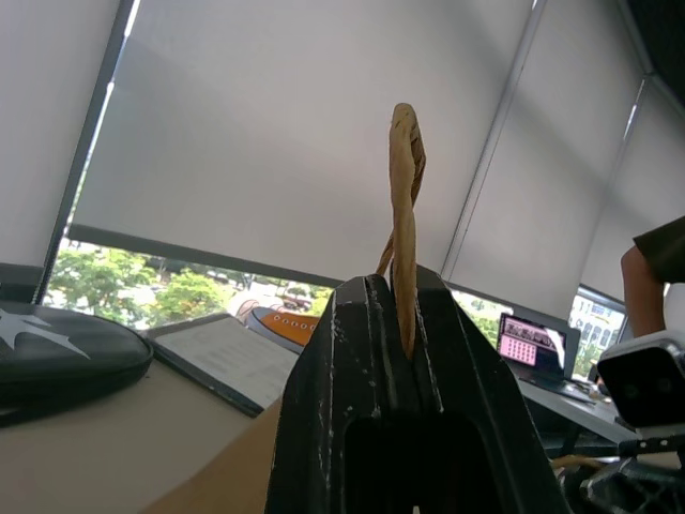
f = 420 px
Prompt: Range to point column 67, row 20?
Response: Depth: 0.614 meters.

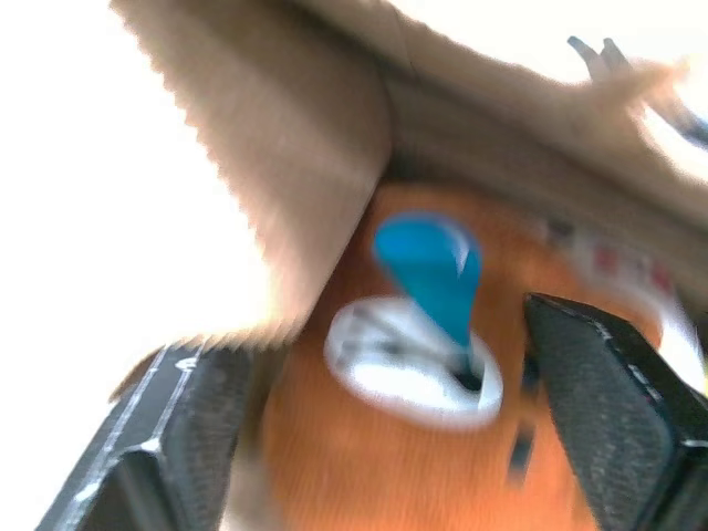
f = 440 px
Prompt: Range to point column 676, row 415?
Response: Depth: 0.060 meters.

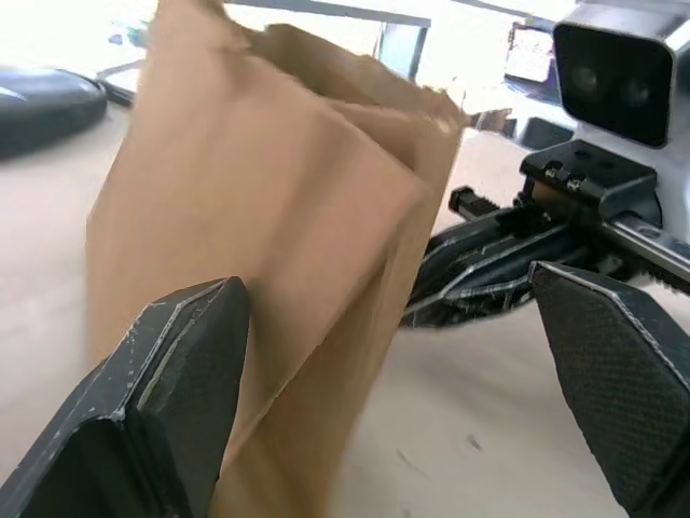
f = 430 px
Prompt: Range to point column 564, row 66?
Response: Depth: 0.142 meters.

